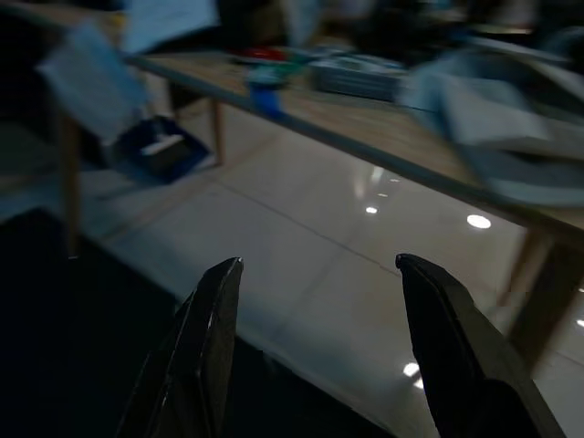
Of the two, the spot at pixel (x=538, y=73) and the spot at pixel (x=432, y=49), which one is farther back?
The spot at pixel (x=432, y=49) is the more distant one.
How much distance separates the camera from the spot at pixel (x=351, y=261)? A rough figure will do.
The depth is 106 cm.
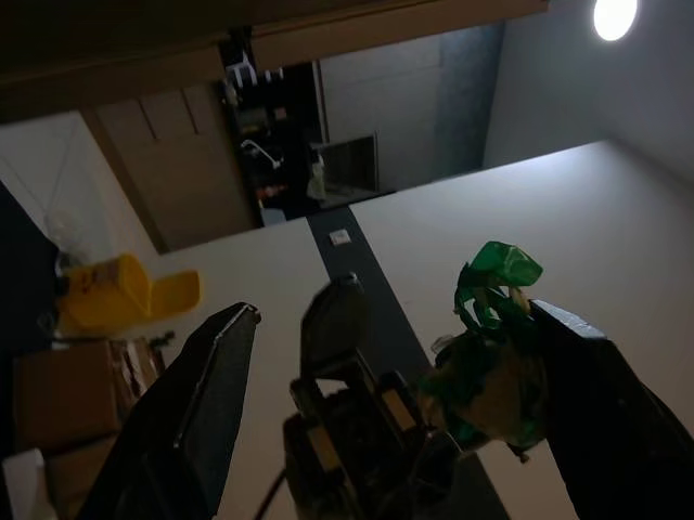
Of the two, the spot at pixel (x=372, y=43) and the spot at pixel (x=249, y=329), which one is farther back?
The spot at pixel (x=372, y=43) is the more distant one.
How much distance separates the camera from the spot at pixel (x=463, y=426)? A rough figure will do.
The depth is 11 cm.
